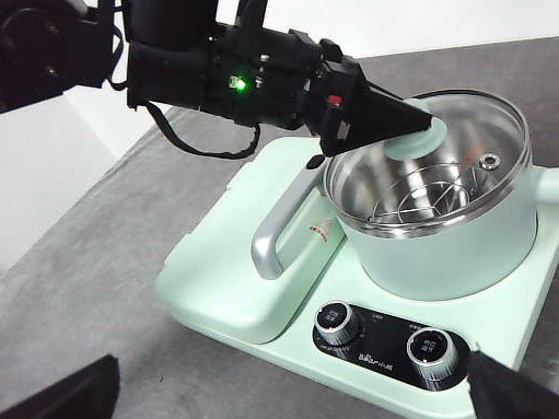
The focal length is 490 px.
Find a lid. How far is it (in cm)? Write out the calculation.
Location: (470, 131)
Opposite edges: (352, 225), (516, 108)
Apparent span = √((516 − 352)² + (225 − 108)²) = 201 px
True span ≈ 15.0 cm
Depth = focal length × true span / apparent span = 490 × 15.0 / 201 = 36.6 cm
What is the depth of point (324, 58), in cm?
33.3
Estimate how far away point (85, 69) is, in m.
0.303
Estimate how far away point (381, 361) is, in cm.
38.6
